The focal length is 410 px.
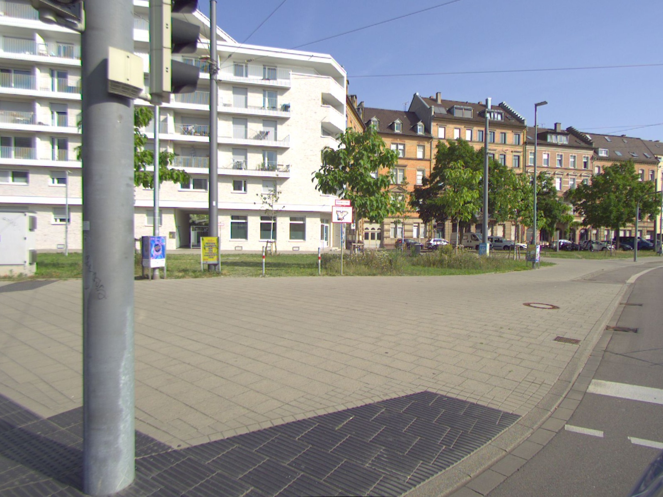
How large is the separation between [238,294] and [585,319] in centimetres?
727

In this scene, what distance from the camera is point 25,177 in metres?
35.4

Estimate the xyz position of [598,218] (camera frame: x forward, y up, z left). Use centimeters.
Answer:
(4633, 339, -3091)

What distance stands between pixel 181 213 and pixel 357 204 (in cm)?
3160

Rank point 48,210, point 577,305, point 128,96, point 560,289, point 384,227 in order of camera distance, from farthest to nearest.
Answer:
point 384,227, point 48,210, point 560,289, point 577,305, point 128,96

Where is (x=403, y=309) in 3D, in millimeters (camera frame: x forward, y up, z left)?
(8050, -1155, -1415)

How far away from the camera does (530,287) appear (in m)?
12.3

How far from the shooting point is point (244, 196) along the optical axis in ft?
127

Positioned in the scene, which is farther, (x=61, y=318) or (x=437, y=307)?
(x=437, y=307)

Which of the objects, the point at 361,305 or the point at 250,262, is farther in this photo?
the point at 250,262

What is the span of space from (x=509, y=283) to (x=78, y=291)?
12073 millimetres

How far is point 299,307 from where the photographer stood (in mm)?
8055

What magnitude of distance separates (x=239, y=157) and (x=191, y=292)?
30813 mm

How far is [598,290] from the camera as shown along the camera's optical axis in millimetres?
12360

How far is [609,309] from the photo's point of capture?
8973 millimetres

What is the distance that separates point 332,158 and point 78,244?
97.5 ft

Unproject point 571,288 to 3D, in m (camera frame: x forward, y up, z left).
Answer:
(12.28, -1.19, -7.31)

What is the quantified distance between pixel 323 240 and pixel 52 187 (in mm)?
23947

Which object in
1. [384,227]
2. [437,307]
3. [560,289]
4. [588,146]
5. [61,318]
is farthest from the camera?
[588,146]

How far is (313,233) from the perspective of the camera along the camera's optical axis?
40.6 metres

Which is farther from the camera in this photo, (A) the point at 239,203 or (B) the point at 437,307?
(A) the point at 239,203

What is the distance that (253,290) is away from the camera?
10195 millimetres

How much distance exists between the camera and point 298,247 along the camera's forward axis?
4036 centimetres
